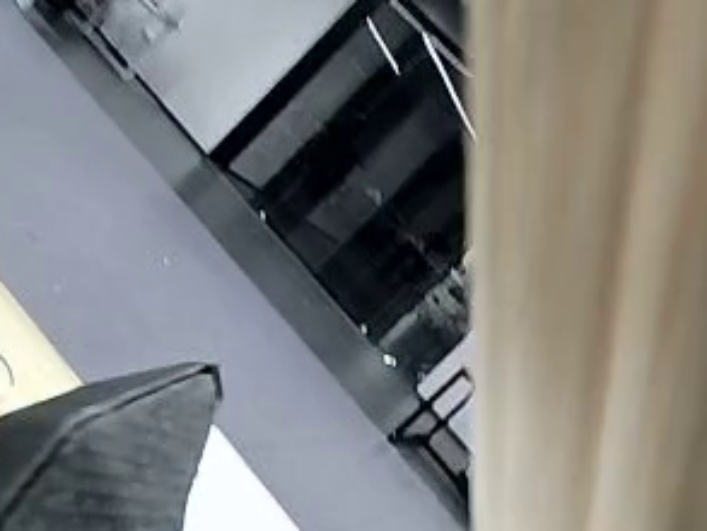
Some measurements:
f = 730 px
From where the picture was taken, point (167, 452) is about 84 mm away.
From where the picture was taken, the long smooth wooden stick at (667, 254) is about 42 mm away.
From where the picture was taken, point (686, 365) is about 44 mm away.
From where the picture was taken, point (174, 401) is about 87 mm away.
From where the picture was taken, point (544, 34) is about 44 mm away.
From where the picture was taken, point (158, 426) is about 83 mm away.
